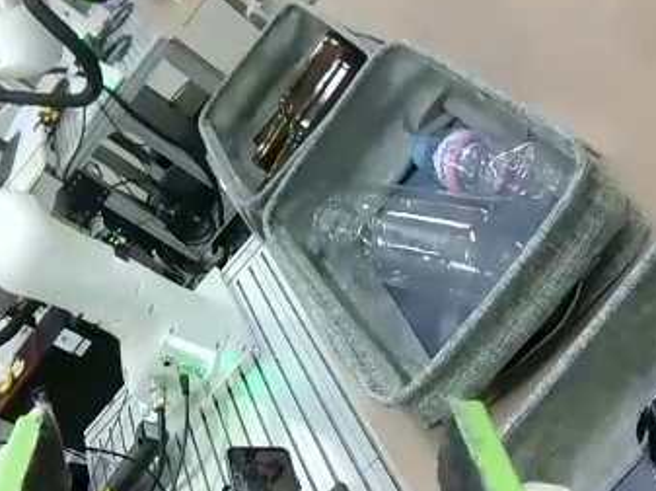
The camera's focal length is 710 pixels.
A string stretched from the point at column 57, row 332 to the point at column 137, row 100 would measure 32.3 inches.
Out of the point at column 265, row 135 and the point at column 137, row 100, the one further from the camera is the point at column 137, row 100.
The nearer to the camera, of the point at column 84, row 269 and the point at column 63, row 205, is the point at column 84, row 269.
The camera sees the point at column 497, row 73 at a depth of 26.4 inches.
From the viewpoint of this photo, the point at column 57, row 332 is 85.6 inches away.
